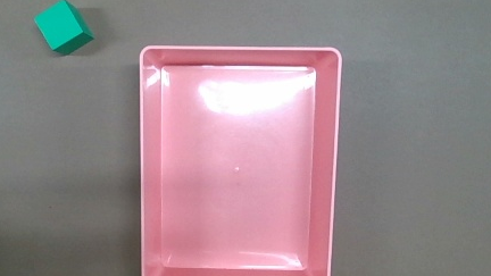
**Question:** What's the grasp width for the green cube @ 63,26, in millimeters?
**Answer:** It measures about 55 mm.

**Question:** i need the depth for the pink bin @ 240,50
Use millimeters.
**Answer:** Looks like 530 mm.

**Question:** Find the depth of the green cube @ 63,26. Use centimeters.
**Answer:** Depth: 56.6 cm.

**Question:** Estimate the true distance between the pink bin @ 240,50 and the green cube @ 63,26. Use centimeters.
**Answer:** Roughly 23.3 cm in a straight line.

